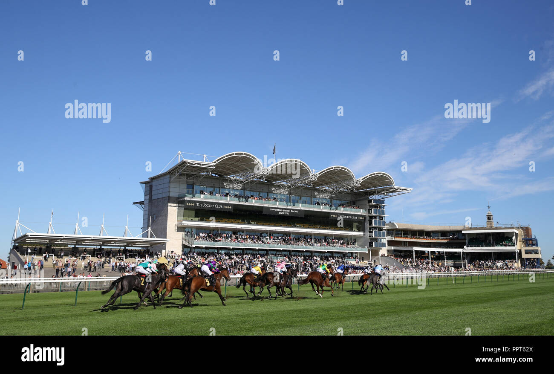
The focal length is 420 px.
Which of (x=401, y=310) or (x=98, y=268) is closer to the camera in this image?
(x=401, y=310)

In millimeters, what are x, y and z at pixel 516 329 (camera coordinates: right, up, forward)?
(4996, -2957, 8750)

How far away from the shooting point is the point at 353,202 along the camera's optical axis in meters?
61.8

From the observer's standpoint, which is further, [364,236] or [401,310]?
[364,236]

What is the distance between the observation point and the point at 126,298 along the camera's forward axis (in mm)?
17656

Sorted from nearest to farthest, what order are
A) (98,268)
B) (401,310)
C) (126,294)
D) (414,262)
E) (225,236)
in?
(401,310) → (126,294) → (98,268) → (225,236) → (414,262)

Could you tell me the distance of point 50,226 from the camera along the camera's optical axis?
131 ft

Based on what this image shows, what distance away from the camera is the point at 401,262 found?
57.7 m

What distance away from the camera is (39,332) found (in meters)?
8.50

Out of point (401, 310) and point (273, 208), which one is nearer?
point (401, 310)

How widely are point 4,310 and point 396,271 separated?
132 feet

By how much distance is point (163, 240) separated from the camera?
44.2 meters

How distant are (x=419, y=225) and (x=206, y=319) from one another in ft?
229

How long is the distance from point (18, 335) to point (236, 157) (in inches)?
1425

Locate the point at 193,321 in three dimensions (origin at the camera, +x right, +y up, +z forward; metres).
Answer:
(-2.01, -3.23, 10.08)

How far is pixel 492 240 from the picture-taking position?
2771 inches

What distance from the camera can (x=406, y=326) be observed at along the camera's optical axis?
9.24 m

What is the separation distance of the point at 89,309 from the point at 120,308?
2.95 feet

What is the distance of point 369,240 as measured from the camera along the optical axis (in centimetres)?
6056

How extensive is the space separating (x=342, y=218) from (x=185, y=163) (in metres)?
24.4

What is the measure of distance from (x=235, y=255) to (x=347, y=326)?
1514 inches

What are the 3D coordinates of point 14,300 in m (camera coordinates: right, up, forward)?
(-10.34, -4.48, 16.53)
